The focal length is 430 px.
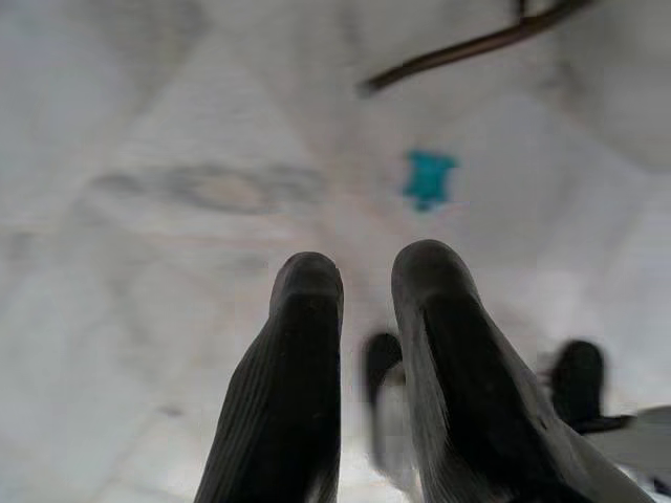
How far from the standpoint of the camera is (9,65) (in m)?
0.853

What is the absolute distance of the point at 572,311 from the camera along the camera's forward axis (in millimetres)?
623

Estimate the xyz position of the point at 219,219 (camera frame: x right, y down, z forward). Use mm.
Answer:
(-188, -54, 661)

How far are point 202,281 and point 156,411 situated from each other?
208 mm

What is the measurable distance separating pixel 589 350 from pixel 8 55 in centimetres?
118.7

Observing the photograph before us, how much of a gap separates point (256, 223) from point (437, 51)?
357 millimetres

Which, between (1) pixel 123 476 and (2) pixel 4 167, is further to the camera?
(2) pixel 4 167

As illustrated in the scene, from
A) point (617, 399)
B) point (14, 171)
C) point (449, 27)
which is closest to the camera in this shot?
point (617, 399)

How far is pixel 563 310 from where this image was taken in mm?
624

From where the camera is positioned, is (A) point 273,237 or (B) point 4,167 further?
(B) point 4,167

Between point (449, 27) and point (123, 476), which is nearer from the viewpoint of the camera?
point (123, 476)

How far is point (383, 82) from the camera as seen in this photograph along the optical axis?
0.629 meters

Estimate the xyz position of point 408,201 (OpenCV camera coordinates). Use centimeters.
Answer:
(10.0, -7.8, 63.6)

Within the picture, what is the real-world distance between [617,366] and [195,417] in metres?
0.622

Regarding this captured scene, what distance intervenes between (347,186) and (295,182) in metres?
0.081

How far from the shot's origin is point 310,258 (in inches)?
4.07

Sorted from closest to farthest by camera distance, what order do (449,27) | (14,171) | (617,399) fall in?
1. (617,399)
2. (449,27)
3. (14,171)

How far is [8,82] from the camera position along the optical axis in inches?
33.48

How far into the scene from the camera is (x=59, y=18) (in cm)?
85.3

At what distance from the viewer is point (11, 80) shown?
851 mm

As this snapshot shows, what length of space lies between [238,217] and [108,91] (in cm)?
43.2

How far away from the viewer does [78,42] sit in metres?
0.847

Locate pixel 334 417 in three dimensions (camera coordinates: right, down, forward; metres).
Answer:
(-0.001, 0.025, 0.064)
